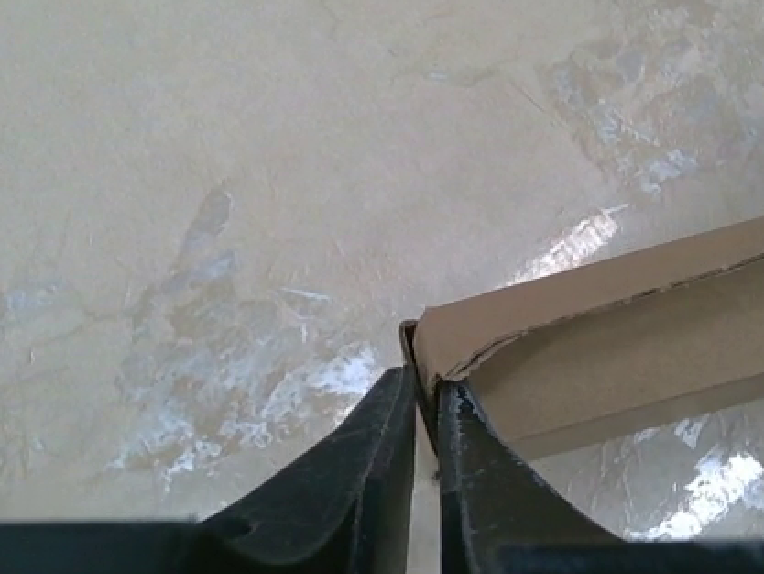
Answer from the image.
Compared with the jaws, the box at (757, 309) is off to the right.
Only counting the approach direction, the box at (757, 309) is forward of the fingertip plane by 1.5 cm.
